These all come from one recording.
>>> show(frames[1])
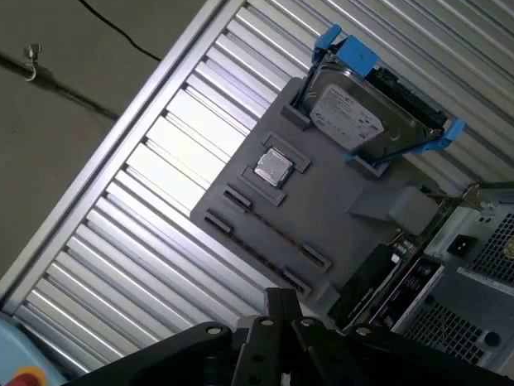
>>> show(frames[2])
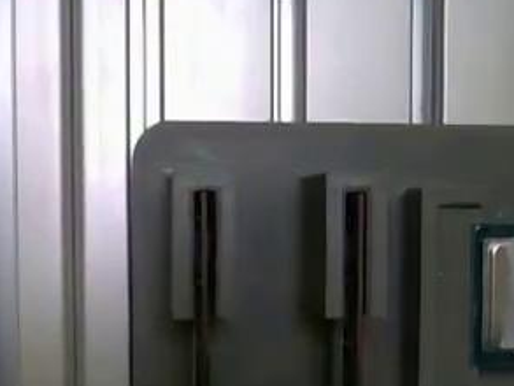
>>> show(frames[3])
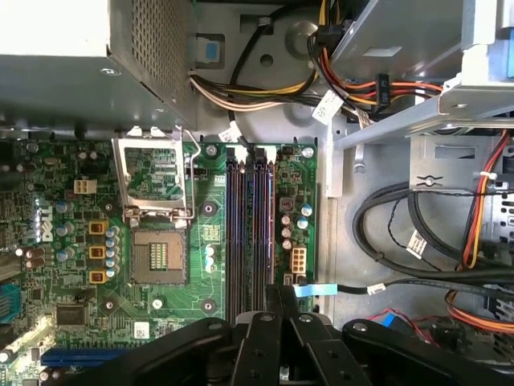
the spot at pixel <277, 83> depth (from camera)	24.3 centimeters
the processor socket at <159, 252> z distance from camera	23.8 centimeters
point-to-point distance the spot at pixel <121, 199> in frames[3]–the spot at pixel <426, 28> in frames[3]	21.7 centimeters
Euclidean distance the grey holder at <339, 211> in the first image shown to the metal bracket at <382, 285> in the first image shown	9.9 centimeters
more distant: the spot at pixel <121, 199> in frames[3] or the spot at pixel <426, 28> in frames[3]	the spot at pixel <121, 199> in frames[3]
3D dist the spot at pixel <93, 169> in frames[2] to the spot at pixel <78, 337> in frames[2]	4.6 centimeters
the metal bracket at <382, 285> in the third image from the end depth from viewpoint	30.2 centimeters
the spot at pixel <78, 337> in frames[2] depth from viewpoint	18.2 centimeters
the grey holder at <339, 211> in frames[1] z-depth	37.3 centimeters
